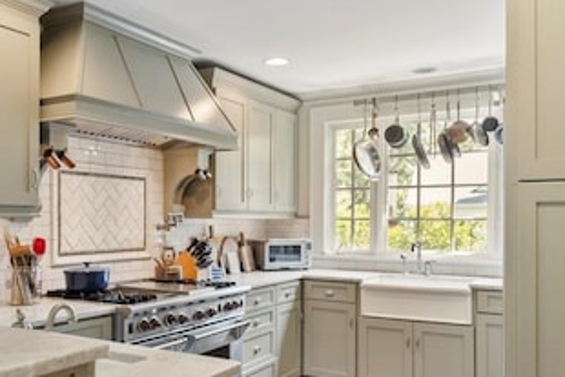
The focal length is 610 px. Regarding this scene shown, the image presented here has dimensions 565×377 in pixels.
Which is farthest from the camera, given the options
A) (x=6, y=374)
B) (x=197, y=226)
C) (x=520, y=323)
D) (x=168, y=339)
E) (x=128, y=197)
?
(x=197, y=226)

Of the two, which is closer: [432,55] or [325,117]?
[432,55]

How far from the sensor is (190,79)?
392 centimetres

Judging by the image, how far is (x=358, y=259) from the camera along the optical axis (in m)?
5.39

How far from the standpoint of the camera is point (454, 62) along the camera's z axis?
466 centimetres

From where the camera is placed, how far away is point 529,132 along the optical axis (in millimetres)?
2151

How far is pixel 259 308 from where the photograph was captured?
436 centimetres

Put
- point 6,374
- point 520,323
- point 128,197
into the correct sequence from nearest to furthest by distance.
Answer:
point 6,374, point 520,323, point 128,197

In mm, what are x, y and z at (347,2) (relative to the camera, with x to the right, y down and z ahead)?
(301, -924, 3256)

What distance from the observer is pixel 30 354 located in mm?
1042

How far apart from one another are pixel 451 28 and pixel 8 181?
103 inches

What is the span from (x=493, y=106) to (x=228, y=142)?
7.05 ft

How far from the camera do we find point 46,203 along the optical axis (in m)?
3.27

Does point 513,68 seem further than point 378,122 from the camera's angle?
No

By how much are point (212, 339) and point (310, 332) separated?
1469mm

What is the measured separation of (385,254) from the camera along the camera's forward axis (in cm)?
534

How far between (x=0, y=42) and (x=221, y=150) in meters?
1.91

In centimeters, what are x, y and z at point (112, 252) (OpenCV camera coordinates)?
(-109, 41, 378)

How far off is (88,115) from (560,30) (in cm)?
192

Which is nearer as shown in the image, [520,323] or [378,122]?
[520,323]

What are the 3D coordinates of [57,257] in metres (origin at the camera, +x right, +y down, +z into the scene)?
(-1.29, 0.40, 3.35)

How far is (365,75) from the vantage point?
494cm

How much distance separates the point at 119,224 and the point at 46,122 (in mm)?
1139
